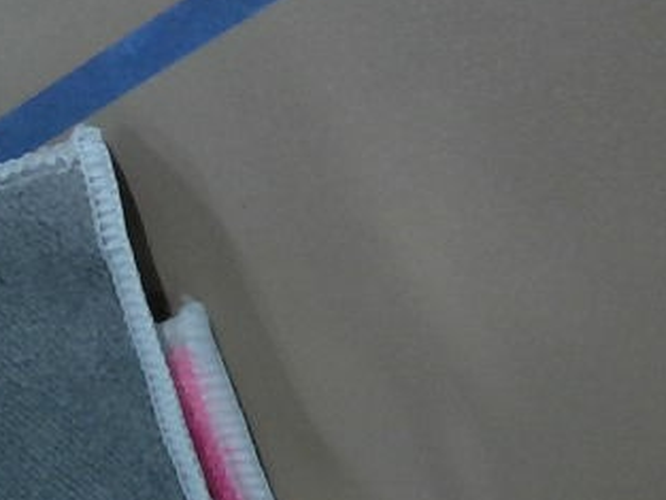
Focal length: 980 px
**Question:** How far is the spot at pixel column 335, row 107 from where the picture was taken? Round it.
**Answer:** Approx. 19 centimeters

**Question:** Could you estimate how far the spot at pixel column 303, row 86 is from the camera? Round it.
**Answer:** Approx. 19 centimeters

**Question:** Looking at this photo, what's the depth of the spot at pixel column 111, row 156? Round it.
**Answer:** Approx. 20 centimeters

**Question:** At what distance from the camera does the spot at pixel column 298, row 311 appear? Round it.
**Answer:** Approx. 19 centimeters

